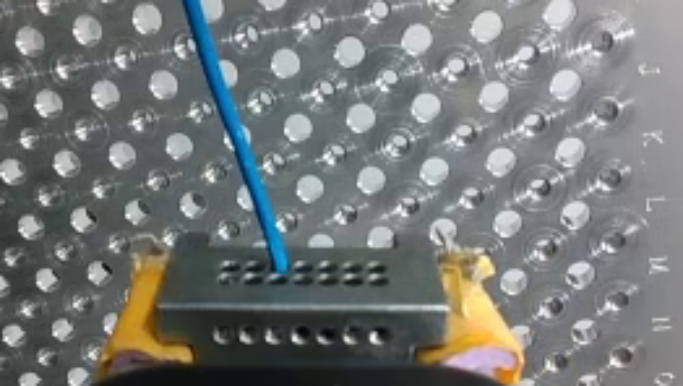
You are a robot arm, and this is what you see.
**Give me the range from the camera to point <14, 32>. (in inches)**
It's about 9.8 in away.

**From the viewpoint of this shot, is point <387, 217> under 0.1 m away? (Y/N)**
N

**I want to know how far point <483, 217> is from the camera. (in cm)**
Approximately 25.1 cm.

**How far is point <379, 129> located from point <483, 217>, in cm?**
Approximately 4.4 cm.

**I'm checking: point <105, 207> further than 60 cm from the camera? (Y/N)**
N

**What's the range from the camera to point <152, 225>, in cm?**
Approximately 26.4 cm.

